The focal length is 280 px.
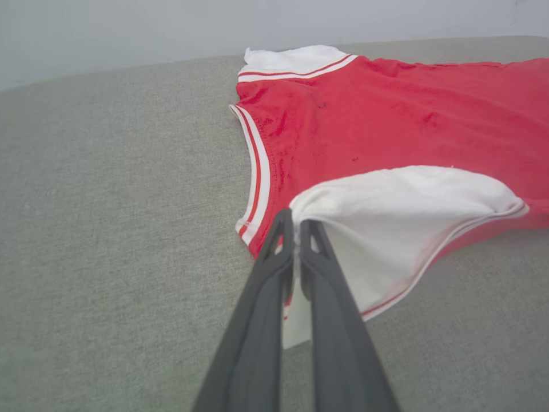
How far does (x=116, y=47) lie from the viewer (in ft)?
1.728

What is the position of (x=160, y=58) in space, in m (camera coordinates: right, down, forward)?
(-0.219, -0.285, 0.554)

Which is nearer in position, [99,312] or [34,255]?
[99,312]

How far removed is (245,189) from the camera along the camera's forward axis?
0.239 m

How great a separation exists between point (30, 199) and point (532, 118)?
1.618 feet

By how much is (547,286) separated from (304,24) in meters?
0.586

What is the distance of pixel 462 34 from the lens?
0.620 meters

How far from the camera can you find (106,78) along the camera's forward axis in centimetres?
38.5

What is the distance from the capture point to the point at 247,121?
0.926ft

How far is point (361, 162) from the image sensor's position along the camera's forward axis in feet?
0.805

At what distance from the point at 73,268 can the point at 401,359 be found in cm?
22.8

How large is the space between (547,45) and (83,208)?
72.2 cm

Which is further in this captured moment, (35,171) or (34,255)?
(35,171)

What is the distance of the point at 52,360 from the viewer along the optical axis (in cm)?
17.7

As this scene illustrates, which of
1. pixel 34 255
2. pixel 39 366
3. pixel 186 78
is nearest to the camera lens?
pixel 39 366

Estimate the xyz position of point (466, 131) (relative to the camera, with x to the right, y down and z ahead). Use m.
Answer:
(0.197, -0.077, 0.262)

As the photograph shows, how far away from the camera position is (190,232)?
0.715ft

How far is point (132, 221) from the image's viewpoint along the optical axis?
22.7 centimetres

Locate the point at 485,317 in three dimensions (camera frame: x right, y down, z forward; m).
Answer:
(0.145, 0.078, 0.176)

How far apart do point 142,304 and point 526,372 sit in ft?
0.834

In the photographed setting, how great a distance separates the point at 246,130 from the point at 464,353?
25.1cm

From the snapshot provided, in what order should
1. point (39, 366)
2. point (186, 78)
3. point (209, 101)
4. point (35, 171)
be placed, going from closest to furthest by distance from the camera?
point (39, 366) → point (35, 171) → point (209, 101) → point (186, 78)
